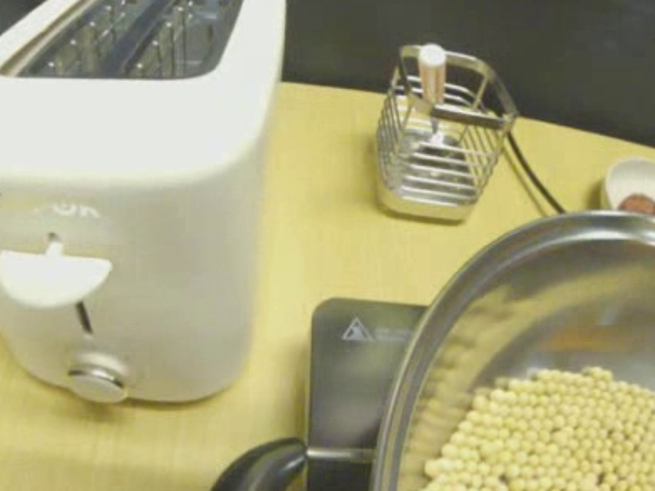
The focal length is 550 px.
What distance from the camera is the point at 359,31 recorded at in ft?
1.661

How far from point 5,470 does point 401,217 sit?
330mm

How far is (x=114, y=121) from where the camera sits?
14.6cm

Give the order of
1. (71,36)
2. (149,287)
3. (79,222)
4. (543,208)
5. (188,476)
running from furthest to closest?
1. (543,208)
2. (188,476)
3. (71,36)
4. (149,287)
5. (79,222)

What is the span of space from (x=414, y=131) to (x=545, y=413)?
0.231 metres

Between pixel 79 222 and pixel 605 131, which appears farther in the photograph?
pixel 605 131

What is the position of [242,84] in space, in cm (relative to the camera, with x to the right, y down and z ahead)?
(-2.8, -6.3, 17.4)

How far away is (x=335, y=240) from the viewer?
0.377 metres

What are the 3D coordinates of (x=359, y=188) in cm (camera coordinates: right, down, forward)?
(2.6, -5.2, 42.6)

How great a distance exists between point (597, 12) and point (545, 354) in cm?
46.2

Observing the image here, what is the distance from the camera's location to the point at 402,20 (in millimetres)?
498

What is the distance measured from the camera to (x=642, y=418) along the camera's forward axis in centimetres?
22.9

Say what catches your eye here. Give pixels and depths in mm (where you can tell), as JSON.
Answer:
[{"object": "steel pot", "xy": [639, 300], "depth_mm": 240}, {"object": "black induction cooktop", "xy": [354, 351], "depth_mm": 253}, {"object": "wire basket", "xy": [443, 143]}, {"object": "white toaster", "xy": [103, 175], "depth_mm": 139}]

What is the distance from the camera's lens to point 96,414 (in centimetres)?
25.1

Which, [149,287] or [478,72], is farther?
[478,72]

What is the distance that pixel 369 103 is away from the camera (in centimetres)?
53.9

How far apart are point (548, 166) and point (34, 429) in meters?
0.506

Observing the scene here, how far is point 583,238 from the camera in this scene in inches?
8.45
